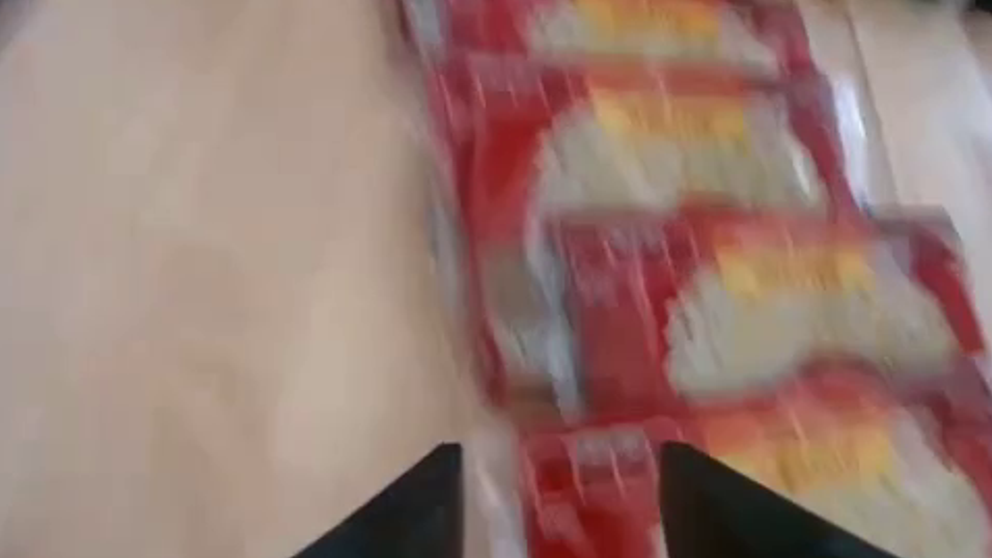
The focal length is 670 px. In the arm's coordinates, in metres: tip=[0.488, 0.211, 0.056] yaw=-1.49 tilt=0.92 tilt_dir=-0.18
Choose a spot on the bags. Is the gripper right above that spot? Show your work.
Bags: pixel (760, 328)
Where the gripper would land: (470, 549)
Gap right in the picture: about 0.082 m
Gap up in the picture: about 0.066 m
Picture right, in the arm's axes = (cos(yaw), sin(yaw)) = (cos(-1.49), sin(-1.49)) = (0.081, -0.997)
Picture up, in the arm's axes = (-sin(yaw), cos(yaw)) = (0.997, 0.081)
Move = gap right * picture right + gap up * picture up = 0.082 * (0.081, -0.997) + 0.066 * (0.997, 0.081) = (0.072, -0.076) m
New position = tip + move = (0.488, 0.211) + (0.072, -0.076) = (0.560, 0.135) m
Length of the move = sqrt(0.072^2 + (-0.076)^2) = 0.105 m
Lined up (within 0.02 m)? 0.105 >= 0.02, so no
